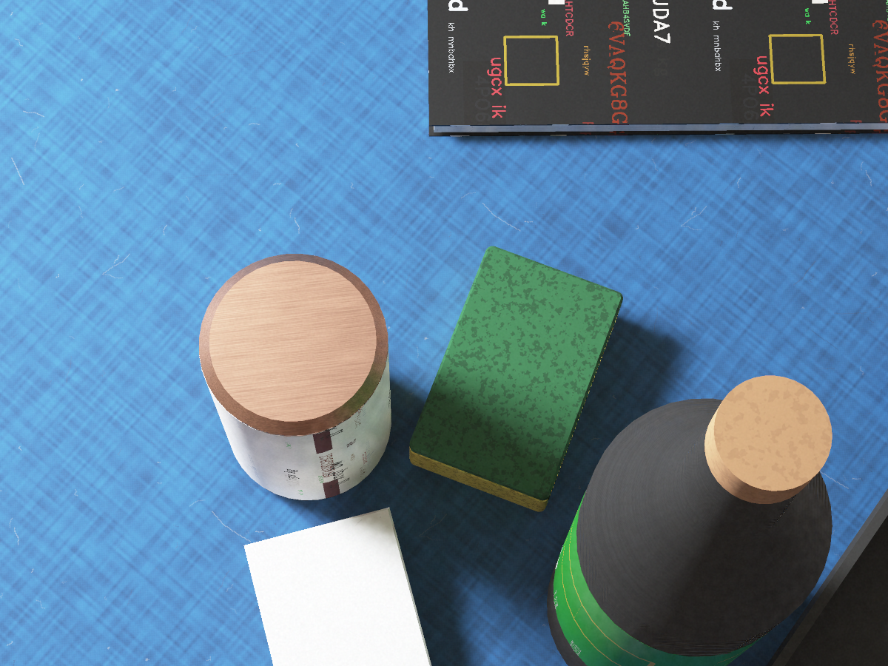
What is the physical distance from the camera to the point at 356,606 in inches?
30.57

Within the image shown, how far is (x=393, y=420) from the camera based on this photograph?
0.82 metres

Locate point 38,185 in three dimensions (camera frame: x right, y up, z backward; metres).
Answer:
(-0.169, 0.062, -0.848)

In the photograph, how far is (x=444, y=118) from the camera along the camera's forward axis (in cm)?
84.5

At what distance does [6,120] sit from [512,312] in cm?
23.2

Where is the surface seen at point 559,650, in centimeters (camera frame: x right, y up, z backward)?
(4.5, -12.4, -79.5)

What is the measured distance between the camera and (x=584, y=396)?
796 mm

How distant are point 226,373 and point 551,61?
23.2 centimetres

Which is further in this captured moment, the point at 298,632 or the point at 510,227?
the point at 510,227

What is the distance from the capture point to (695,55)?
85.5 cm

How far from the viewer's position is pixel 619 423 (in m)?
0.82

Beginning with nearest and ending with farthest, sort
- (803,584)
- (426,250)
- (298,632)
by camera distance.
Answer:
1. (803,584)
2. (298,632)
3. (426,250)

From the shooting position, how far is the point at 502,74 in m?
0.85

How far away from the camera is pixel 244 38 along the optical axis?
2.847 feet

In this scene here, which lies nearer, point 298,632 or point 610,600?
point 610,600

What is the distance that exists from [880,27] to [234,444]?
1.076 feet

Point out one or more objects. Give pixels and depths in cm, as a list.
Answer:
- sponge (514, 378): 79.7 cm
- can (299, 374): 70.1 cm

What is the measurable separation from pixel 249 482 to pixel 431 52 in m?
0.20
